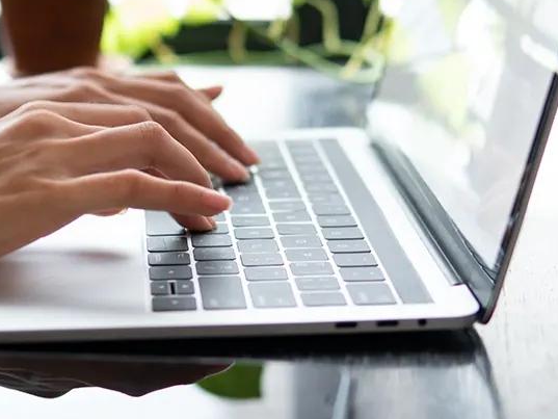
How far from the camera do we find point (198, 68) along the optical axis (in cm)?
136

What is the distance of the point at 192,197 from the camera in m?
0.67

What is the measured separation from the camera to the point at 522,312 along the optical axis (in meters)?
0.65

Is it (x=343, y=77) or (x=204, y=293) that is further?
(x=343, y=77)

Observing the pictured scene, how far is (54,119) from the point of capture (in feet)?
2.27

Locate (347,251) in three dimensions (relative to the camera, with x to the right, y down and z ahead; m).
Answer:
(0.04, 0.03, 0.69)

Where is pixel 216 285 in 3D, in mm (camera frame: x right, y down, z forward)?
(-35, 42, 626)

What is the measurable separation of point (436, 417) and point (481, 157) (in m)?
0.21

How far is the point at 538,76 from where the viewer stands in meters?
0.62

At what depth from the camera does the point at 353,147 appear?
949 millimetres

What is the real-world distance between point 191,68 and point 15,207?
0.76 meters

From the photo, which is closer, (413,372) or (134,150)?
(413,372)

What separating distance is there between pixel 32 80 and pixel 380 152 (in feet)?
0.95

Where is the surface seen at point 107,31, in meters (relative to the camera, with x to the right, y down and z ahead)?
(-0.22, -0.22, 1.40)

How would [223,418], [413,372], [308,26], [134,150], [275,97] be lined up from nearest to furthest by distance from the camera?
1. [223,418]
2. [413,372]
3. [134,150]
4. [275,97]
5. [308,26]

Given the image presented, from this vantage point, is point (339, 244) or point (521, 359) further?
point (339, 244)

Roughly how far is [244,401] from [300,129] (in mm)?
585

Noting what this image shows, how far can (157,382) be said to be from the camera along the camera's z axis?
514mm

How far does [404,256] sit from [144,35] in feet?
2.63

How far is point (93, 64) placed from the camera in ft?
3.67

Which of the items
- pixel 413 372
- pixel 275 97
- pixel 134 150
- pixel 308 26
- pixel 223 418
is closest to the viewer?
pixel 223 418

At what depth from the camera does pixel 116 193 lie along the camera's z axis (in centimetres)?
63

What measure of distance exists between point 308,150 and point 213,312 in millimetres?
367
